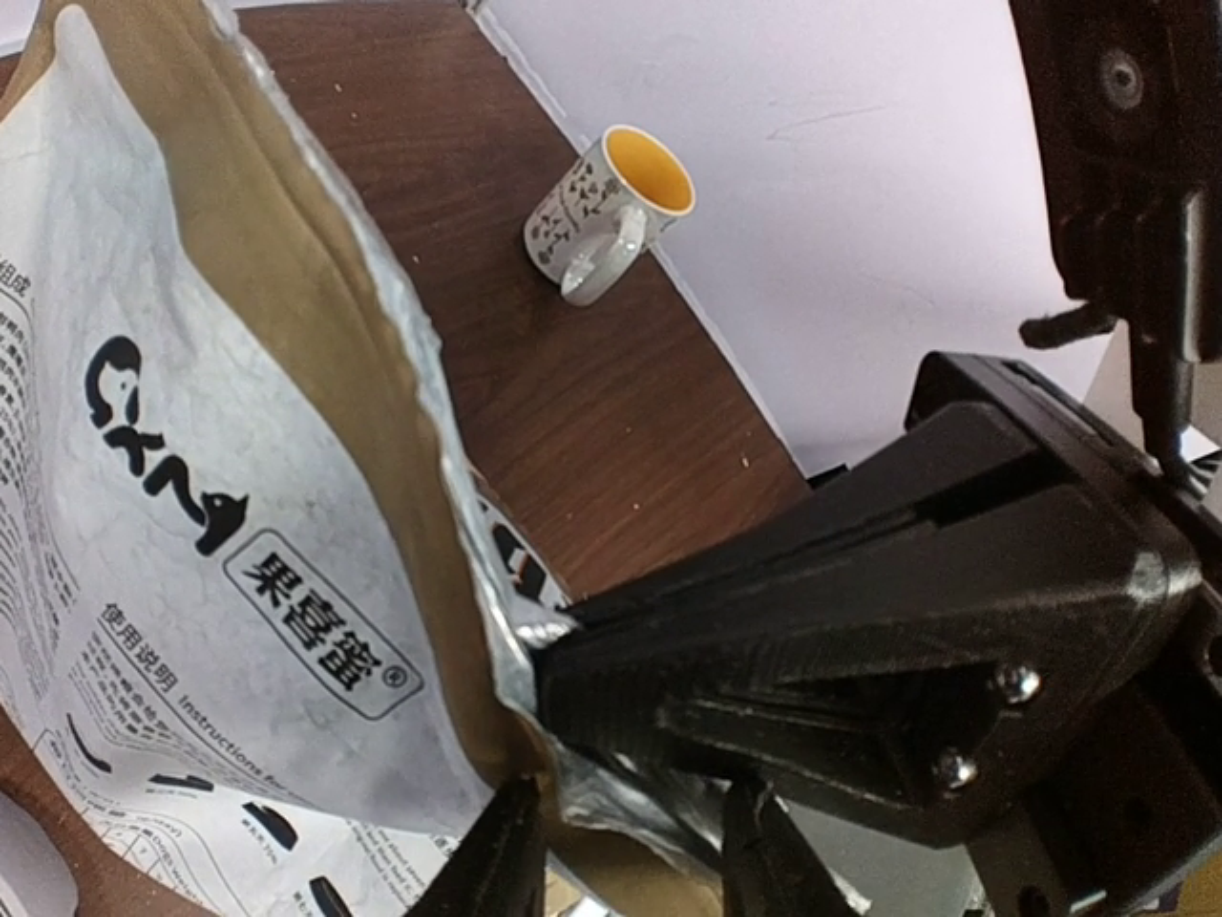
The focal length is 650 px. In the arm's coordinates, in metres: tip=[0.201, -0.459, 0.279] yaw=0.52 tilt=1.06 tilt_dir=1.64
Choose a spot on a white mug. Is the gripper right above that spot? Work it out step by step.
White mug: at (579, 253)
Spot straight below the gripper: (634, 811)
Gap right in the image ≈ 0.105 m, after correcting for the viewing angle (in raw pixels, the point is left of the landing spot)
Gap up in the image ≈ 0.368 m
Image right, in the arm's axes = (cos(yaw), sin(yaw)) = (cos(0.52), sin(0.52)) = (0.868, 0.497)
Image up, in the arm's axes = (-sin(yaw), cos(yaw)) = (-0.497, 0.868)
Move = gap right × image right + gap up × image up = 0.105 × (0.868, 0.497) + 0.368 × (-0.497, 0.868) = (-0.092, 0.372) m
Goal = tip + move = (0.201, -0.459) + (-0.092, 0.372) = (0.109, -0.087) m
Length of the move = √((-0.092)² + 0.372²) = 0.383 m
Lined up (within 0.02 m)? 0.383 ≥ 0.02, so no
